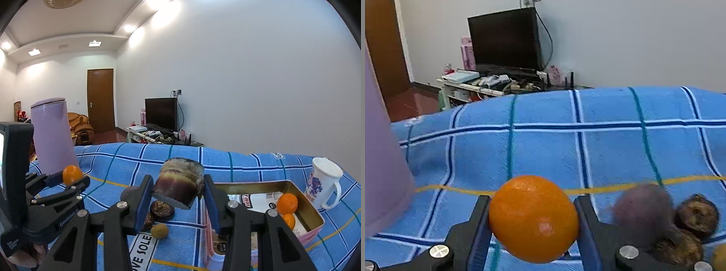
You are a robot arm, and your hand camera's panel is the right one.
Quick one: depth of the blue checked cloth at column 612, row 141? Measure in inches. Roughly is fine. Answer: 11 inches
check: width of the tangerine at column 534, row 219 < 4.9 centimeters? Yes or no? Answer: Yes
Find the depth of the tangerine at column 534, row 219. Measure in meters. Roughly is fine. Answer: 0.09 meters
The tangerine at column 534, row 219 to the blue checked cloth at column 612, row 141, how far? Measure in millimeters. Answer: 207 millimeters
